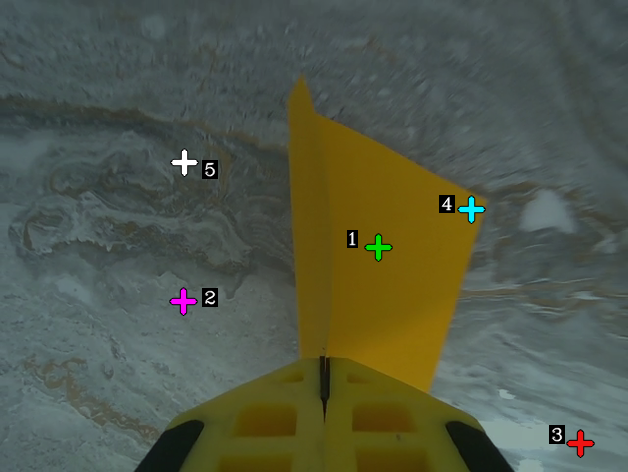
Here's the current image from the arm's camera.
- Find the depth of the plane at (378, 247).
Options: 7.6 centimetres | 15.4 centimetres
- 15.4 centimetres
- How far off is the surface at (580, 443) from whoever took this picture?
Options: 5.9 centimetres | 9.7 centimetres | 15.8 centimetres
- 15.8 centimetres
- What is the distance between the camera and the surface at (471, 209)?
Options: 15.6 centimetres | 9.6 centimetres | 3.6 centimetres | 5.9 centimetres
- 15.6 centimetres
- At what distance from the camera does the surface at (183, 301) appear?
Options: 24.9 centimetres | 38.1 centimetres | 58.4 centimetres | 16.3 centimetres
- 16.3 centimetres
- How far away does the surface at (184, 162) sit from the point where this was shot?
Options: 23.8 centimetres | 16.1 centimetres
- 16.1 centimetres
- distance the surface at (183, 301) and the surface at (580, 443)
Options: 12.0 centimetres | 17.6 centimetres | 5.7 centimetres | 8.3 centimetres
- 17.6 centimetres
